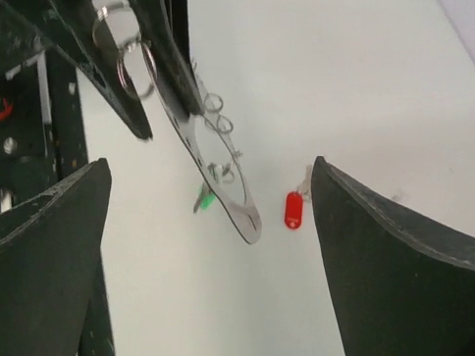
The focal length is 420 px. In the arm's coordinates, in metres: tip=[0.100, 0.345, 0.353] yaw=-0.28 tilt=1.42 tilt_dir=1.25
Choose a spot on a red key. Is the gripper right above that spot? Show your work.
Red key: at (294, 199)
Going straight down, the gripper lands at: (125, 299)
Error right in the picture ≈ 0.201 m
Error up in the picture ≈ 0.125 m
Picture right, in the arm's axes = (cos(yaw), sin(yaw)) = (cos(-0.28), sin(-0.28)) = (0.961, -0.276)
Picture up, in the arm's axes = (-sin(yaw), cos(yaw)) = (0.276, 0.961)
Move = error right × picture right + error up × picture up = 0.201 × (0.961, -0.276) + 0.125 × (0.276, 0.961) = (0.228, 0.065) m
New position = tip + move = (0.100, 0.345) + (0.228, 0.065) = (0.328, 0.410) m
Distance to move = √(0.228² + 0.065²) = 0.237 m
Lined up (within 0.02 m)? 0.237 ≥ 0.02, so no
